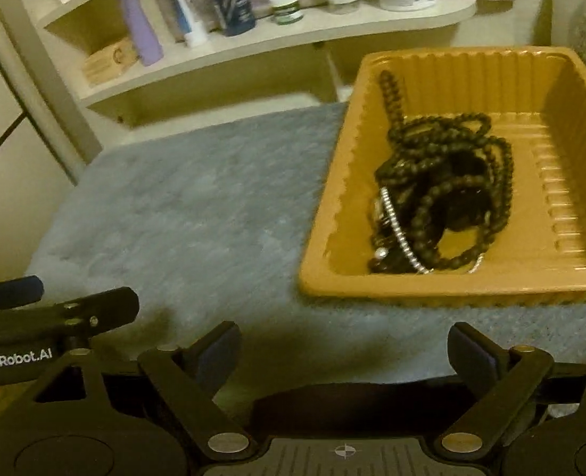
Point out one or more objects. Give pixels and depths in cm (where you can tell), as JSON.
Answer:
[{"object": "silver chain", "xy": [399, 231]}, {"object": "orange ribbed plastic tray", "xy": [479, 288], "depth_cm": 16.8}]

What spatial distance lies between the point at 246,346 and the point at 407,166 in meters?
0.163

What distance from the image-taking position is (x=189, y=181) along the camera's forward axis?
0.396 m

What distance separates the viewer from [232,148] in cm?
41.1

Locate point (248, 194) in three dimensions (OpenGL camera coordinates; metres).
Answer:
(-0.040, 0.039, -0.354)

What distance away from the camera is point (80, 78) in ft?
1.454

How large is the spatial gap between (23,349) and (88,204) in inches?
13.69

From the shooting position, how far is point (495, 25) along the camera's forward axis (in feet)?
1.236

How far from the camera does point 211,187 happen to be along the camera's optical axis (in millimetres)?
378

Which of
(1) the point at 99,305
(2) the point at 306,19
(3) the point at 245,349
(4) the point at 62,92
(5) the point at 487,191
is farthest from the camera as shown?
(4) the point at 62,92

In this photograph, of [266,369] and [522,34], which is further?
[522,34]

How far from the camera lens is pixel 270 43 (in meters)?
0.364

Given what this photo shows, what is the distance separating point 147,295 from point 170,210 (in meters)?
0.096

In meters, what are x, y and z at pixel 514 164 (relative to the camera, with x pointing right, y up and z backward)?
(0.179, 0.060, -0.283)

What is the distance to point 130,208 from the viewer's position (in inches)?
15.74

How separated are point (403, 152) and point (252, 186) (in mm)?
140

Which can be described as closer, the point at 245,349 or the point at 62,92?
the point at 245,349

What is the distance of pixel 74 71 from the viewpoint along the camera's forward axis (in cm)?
43.1
